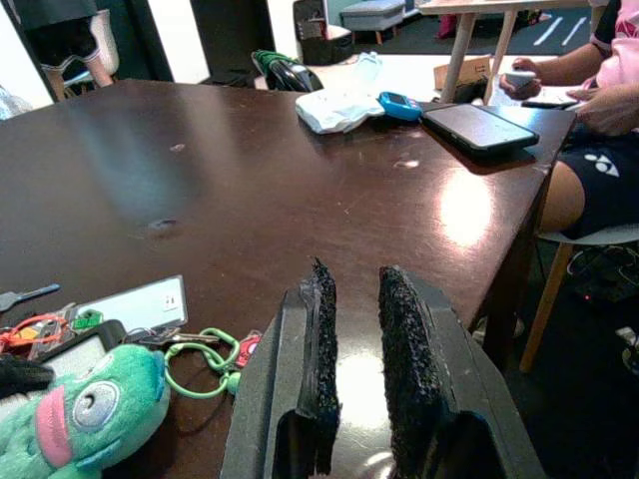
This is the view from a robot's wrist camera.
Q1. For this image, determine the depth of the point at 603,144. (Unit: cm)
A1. The depth is 72.7 cm.

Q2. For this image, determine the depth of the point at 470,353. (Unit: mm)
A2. 78 mm, roughly.

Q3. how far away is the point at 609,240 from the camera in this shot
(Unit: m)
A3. Approximately 0.719 m.

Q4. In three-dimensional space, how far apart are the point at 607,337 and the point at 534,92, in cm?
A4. 62.2 cm or so.

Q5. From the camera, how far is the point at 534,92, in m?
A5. 0.902 m, roughly.

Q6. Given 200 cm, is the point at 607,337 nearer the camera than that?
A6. yes

